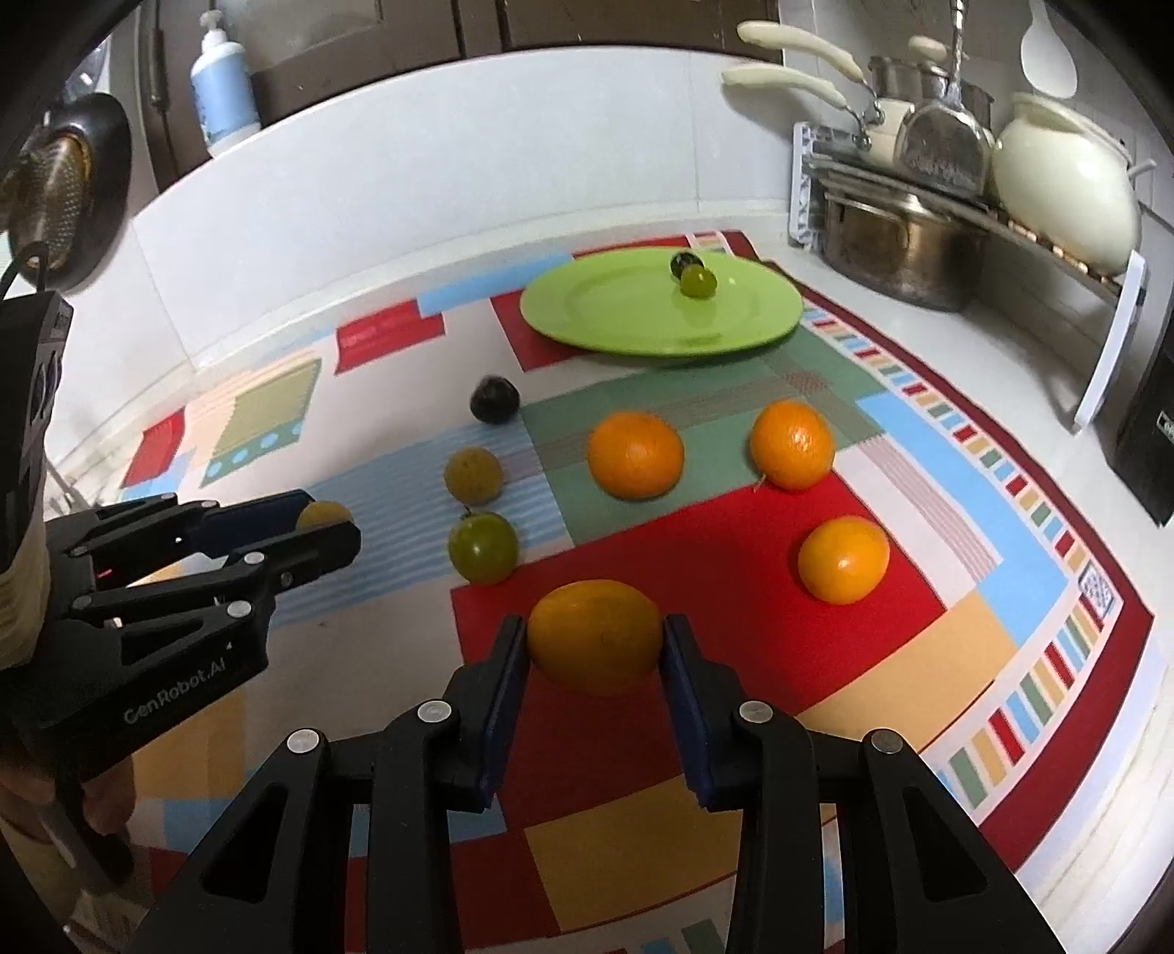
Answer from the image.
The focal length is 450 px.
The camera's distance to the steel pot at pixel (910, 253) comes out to 31 cm.
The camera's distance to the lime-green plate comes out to 34 cm.
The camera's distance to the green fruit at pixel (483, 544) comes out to 17 cm.
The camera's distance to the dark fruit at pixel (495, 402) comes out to 24 cm.
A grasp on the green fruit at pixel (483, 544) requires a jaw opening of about 3 cm.
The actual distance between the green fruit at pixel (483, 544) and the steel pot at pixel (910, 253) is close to 46 cm.
